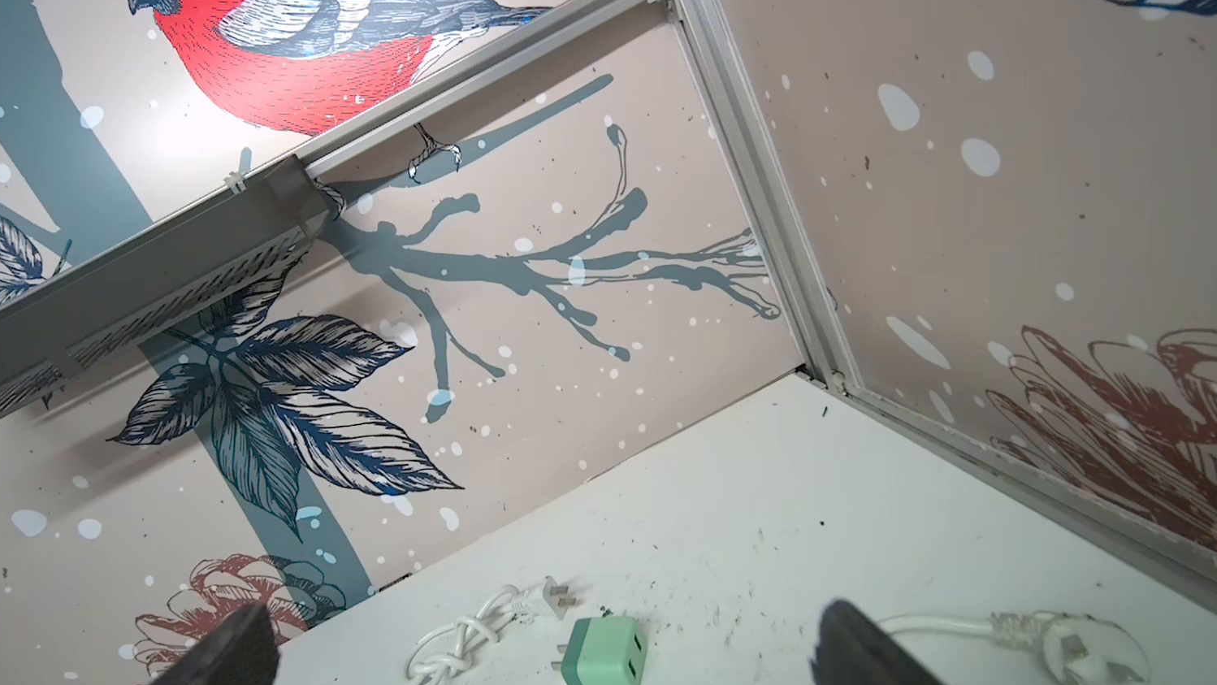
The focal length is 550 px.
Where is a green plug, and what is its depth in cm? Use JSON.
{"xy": [604, 653], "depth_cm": 34.9}
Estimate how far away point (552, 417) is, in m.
0.630
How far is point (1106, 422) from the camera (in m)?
0.323
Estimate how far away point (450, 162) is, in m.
0.579
